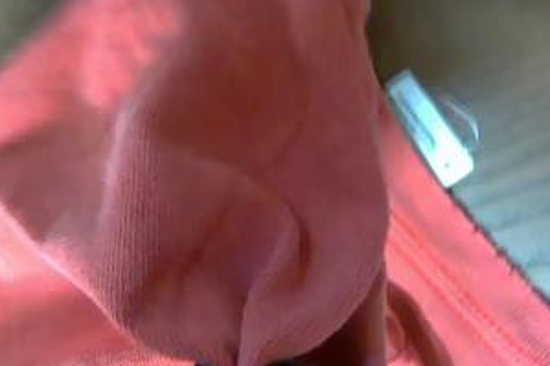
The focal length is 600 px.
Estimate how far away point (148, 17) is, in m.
0.175
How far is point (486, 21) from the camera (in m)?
0.158
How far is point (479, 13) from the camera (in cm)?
15.8
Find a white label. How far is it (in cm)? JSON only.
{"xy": [435, 137], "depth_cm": 17.0}
